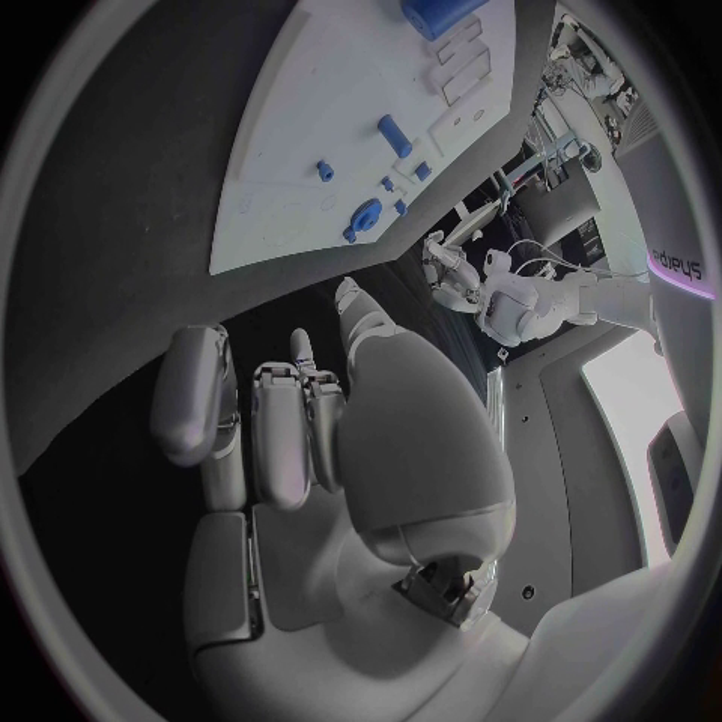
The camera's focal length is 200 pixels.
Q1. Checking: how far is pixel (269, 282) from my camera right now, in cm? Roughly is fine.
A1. I'd estimate 31 centimetres.

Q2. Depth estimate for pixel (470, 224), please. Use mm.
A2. It's 1429 millimetres away.

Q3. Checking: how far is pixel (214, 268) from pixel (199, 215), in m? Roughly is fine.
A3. About 0.06 metres.

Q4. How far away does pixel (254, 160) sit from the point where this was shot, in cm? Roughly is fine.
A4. Looks like 11 centimetres.

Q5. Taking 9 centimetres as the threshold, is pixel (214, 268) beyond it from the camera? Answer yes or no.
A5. Yes.

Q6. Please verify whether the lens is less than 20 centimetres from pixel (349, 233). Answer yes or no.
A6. No.

